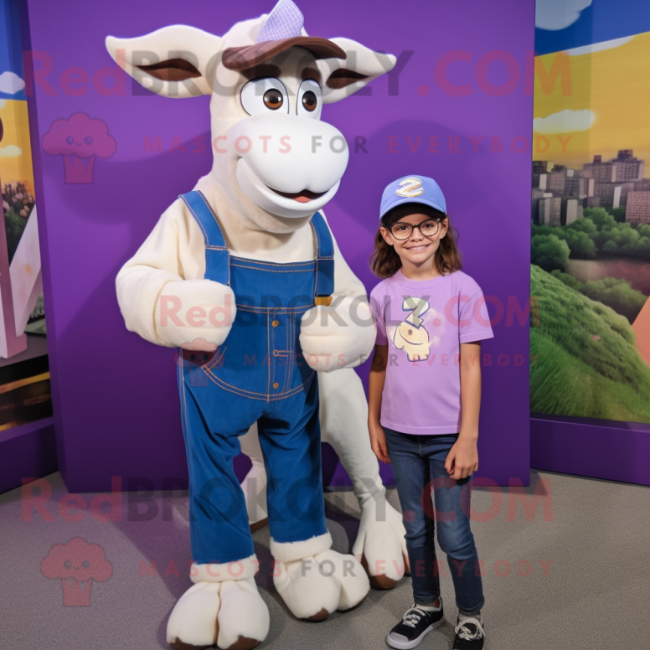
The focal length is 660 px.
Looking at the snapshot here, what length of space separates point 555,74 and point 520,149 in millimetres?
610

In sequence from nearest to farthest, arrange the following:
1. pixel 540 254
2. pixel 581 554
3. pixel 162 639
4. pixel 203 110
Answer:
1. pixel 162 639
2. pixel 581 554
3. pixel 203 110
4. pixel 540 254

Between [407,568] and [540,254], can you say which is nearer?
[407,568]

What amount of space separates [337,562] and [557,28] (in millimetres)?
2301

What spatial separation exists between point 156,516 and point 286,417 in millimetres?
964

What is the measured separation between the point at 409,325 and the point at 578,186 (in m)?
1.59

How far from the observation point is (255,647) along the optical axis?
1.67 meters

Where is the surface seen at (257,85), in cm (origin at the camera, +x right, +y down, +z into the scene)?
(-16, -58, 159)

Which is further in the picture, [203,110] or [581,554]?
[203,110]

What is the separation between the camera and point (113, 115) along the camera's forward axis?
7.95ft

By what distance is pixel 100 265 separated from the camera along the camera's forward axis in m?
2.50

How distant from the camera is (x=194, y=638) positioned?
162 centimetres

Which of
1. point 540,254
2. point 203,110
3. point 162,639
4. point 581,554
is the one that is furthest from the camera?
point 540,254

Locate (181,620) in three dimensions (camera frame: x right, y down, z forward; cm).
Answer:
(-35, 73, 163)

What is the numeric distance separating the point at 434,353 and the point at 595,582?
3.02ft

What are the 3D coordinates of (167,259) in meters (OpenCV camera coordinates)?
(-0.40, -0.17, 1.67)

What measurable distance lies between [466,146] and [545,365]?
106cm

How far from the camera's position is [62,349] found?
2539 mm

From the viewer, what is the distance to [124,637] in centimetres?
171

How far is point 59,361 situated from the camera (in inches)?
99.9

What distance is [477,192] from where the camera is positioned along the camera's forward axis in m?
2.45

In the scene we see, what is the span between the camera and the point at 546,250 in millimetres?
2880

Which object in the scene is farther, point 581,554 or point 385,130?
point 385,130
